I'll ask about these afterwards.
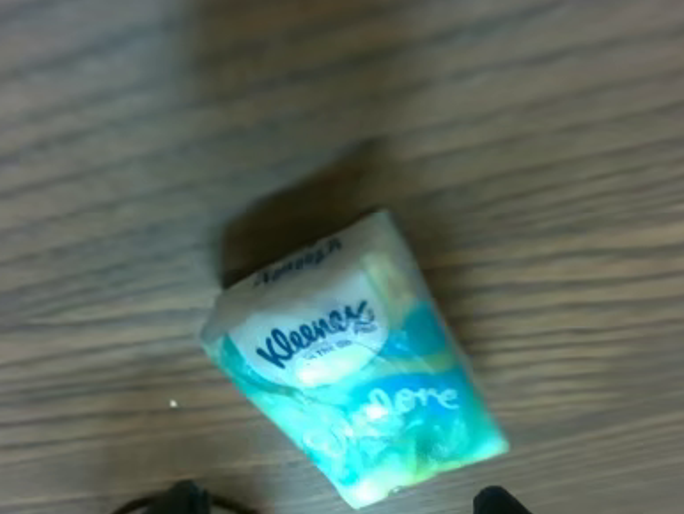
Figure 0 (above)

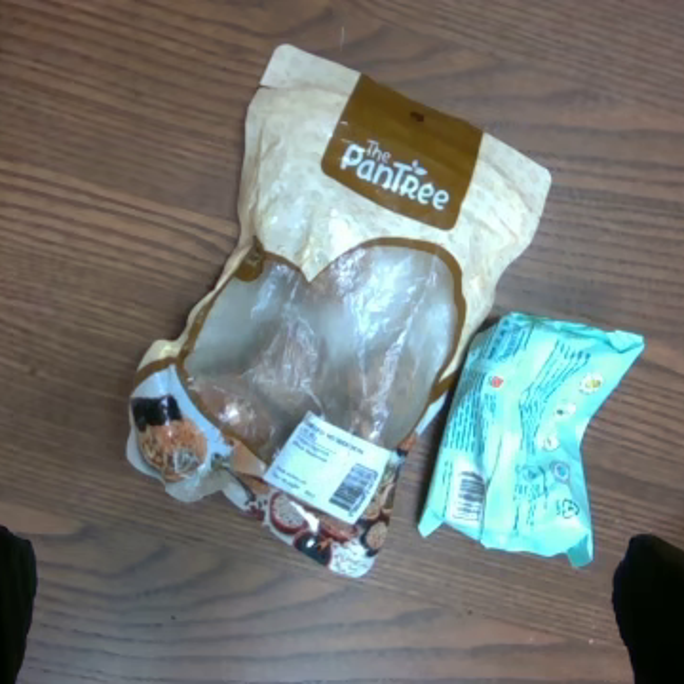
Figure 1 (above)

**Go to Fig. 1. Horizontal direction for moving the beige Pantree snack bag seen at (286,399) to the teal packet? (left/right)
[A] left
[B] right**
[B] right

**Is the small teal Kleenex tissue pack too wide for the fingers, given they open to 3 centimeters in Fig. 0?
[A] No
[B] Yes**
[B] Yes

